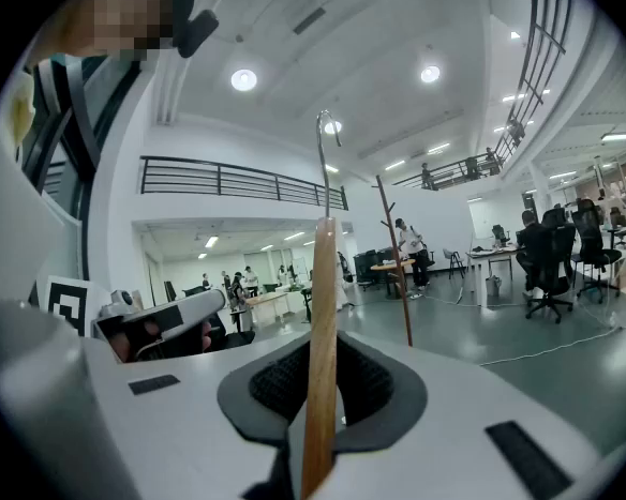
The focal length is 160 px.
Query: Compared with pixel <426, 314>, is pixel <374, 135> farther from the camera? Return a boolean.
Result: true
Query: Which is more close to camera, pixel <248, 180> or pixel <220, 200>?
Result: pixel <220, 200>
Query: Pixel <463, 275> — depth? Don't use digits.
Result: three hundred thirteen centimetres
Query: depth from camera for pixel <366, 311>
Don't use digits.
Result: three hundred twelve centimetres
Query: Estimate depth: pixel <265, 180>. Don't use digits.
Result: four hundred fourteen centimetres
